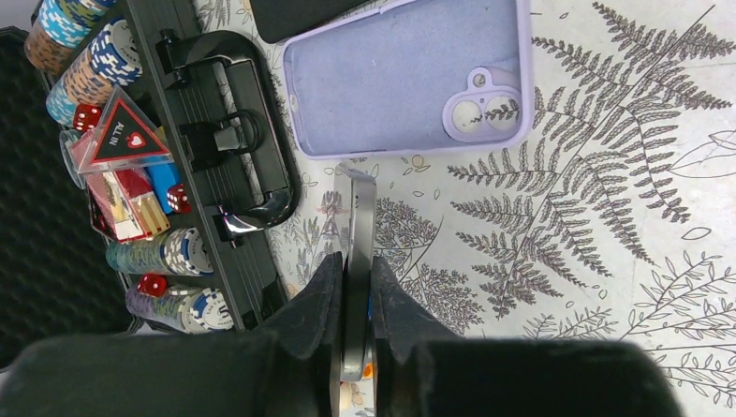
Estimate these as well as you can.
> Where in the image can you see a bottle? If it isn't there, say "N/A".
N/A
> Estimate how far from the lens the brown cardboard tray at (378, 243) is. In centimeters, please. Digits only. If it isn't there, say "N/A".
N/A
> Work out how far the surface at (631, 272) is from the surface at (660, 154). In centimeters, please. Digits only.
5.3
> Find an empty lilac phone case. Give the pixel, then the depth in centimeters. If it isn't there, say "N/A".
(407, 67), 21.3 cm
